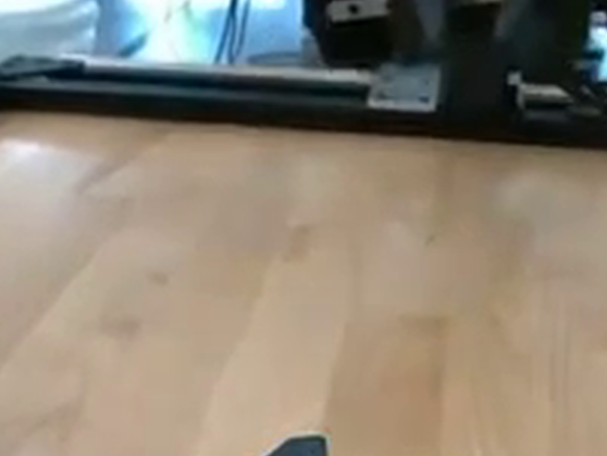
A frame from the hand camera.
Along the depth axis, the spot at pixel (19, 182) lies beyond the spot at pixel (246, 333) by 18.2cm.
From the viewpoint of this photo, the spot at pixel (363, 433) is 38.9cm away.
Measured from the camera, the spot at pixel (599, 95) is 73.9cm away.
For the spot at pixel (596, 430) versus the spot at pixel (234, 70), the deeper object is the spot at pixel (234, 70).
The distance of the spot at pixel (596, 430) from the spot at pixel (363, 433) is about 9.7cm.
